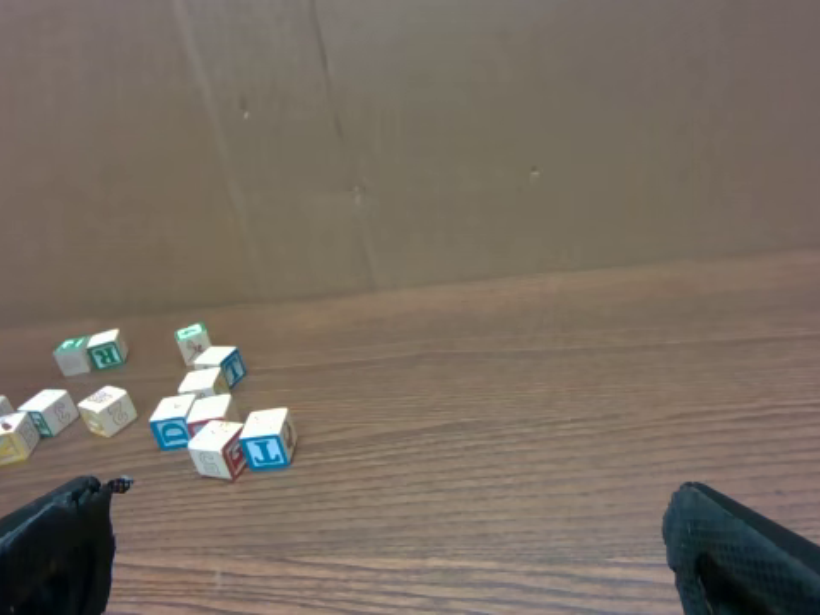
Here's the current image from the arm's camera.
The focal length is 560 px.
Would a rightward motion of the gripper carry it toward the blue-lettered cube @ (267, 436)? Format: JSON
=> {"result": false}
Where the pale wooden cube @ (214, 445) currently is, that's where the blue-lettered cube @ (267, 436) should go; what's the move in the camera's left/right, up/down and forward/back directions? Report lengths in cm. Use signs: + is right and up and forward. Format: JSON
=> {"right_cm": -3.7, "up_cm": -0.6, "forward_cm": 0.1}
